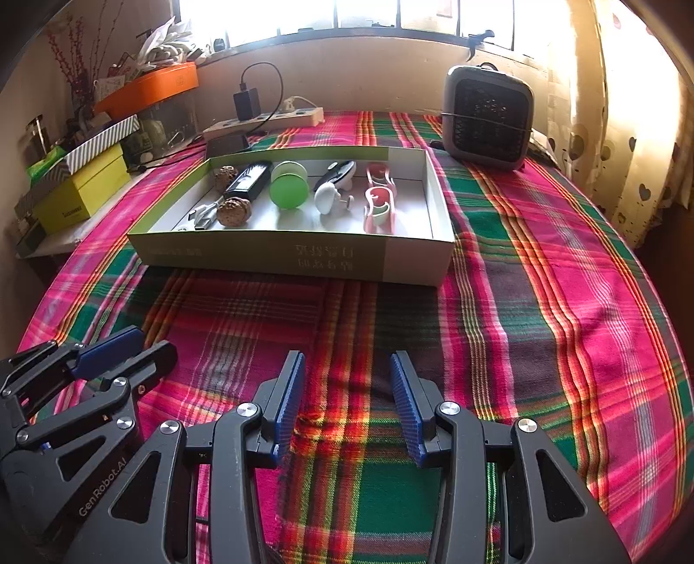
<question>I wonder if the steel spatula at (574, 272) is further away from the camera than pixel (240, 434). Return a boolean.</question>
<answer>not in the image</answer>
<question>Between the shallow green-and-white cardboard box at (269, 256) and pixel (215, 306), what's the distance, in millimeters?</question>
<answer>49 mm</answer>
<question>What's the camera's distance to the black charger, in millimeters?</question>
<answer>411 mm</answer>
